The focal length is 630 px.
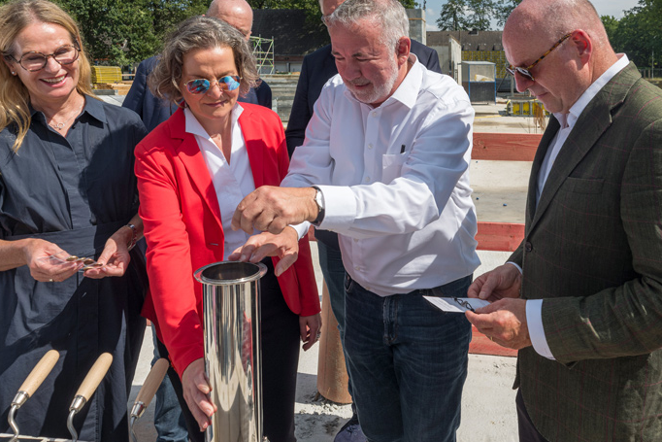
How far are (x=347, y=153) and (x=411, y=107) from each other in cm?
32

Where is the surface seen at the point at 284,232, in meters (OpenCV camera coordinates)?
(-0.15, 0.04, 2.04)

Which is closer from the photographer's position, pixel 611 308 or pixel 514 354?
pixel 611 308

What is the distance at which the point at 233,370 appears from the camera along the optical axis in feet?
5.00

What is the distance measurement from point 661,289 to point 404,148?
3.45 ft

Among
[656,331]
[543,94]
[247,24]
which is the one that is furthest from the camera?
[247,24]

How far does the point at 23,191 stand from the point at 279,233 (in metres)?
0.99

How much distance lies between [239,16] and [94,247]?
210cm

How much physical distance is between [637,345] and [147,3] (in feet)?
168

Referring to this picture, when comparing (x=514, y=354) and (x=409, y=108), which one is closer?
(x=409, y=108)

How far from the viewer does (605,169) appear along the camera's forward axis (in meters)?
1.55

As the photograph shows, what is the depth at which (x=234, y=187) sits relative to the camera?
2334 millimetres

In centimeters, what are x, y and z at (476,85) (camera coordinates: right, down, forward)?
(761, -707, 3226)

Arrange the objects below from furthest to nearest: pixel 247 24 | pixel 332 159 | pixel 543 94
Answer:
1. pixel 247 24
2. pixel 332 159
3. pixel 543 94

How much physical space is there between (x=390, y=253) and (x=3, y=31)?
5.19ft

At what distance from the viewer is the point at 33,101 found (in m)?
2.38

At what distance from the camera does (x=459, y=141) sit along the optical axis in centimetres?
215

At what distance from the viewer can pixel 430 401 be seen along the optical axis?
2.32 metres

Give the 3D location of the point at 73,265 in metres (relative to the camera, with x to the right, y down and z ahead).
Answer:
(-0.85, 0.15, 2.14)

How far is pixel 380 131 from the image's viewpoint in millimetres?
2303

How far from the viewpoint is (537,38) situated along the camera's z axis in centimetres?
163

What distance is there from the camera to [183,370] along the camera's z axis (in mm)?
1791

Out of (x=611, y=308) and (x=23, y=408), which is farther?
(x=23, y=408)
